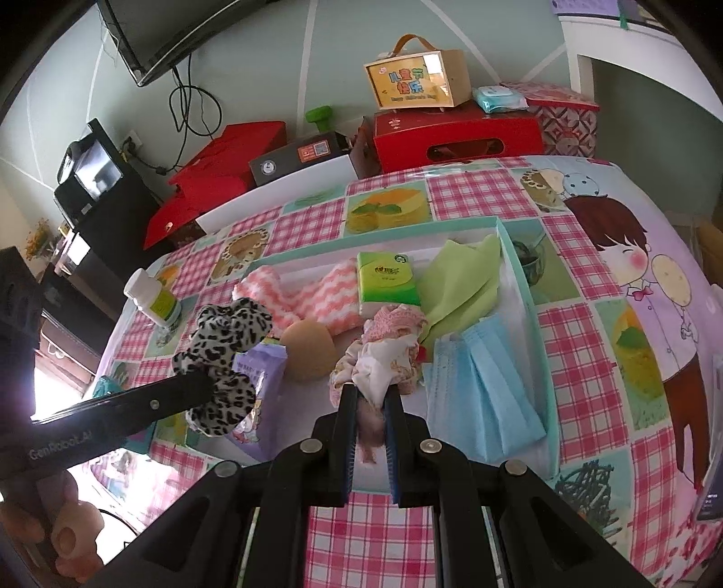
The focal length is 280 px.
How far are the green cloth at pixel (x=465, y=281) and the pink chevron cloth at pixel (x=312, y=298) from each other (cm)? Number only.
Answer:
13.8
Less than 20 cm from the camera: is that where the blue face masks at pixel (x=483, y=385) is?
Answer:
yes
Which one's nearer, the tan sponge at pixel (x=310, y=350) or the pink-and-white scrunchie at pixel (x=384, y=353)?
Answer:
pink-and-white scrunchie
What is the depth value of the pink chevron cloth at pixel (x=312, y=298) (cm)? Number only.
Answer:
25.5
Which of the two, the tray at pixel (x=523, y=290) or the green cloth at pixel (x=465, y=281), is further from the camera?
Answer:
green cloth
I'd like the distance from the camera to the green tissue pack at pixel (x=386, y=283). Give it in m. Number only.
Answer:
0.221
